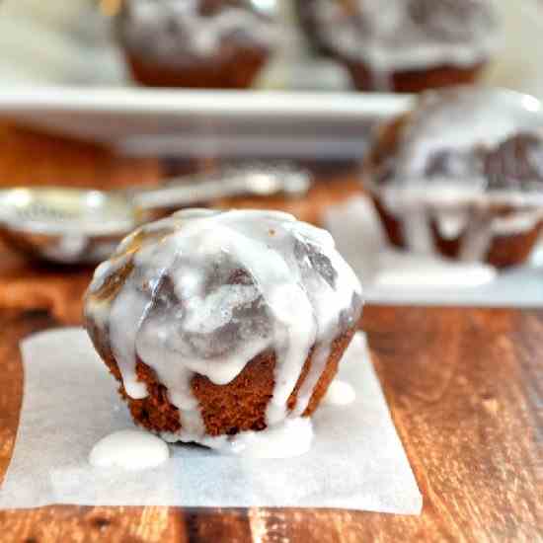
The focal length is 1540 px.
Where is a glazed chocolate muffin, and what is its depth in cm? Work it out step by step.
Location: (223, 322)
Edges: (95, 344), (359, 298)
Span in the image = √((359 − 95)² + (344 − 298)²) = 268 px
True span ≈ 5.4 cm
Distance from the camera = focal length × true span ÷ span in the image = 1540 × 5.4 ÷ 268 = 31.0 cm
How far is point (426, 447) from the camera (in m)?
0.315
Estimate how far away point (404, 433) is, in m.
0.322
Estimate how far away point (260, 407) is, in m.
0.312
